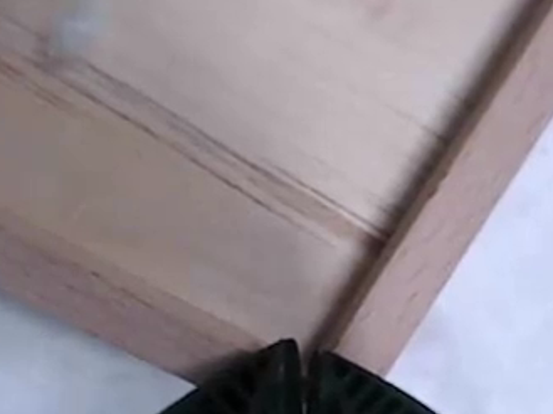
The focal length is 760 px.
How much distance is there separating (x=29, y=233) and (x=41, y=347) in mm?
21

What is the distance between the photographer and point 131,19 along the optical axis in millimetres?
133

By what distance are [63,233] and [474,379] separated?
8.2 centimetres

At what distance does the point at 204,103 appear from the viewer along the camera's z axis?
0.445 ft

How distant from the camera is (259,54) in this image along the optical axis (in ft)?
0.442

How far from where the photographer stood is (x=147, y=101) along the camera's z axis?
135mm

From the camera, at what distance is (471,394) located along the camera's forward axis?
14.5cm

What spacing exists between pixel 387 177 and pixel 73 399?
2.80 inches

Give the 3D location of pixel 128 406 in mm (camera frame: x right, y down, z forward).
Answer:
(-28, 37, 143)

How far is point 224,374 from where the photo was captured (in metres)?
0.121

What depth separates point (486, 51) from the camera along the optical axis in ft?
0.442

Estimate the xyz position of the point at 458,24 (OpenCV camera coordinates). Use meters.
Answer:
(0.032, -0.032, 0.134)

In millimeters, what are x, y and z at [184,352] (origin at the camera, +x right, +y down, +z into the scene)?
(-17, 26, 138)

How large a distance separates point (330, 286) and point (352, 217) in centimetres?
1.4

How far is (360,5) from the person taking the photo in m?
0.134

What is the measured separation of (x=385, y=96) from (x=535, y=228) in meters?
0.038

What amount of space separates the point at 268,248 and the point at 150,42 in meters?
0.041

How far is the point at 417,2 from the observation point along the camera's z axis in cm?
13.4
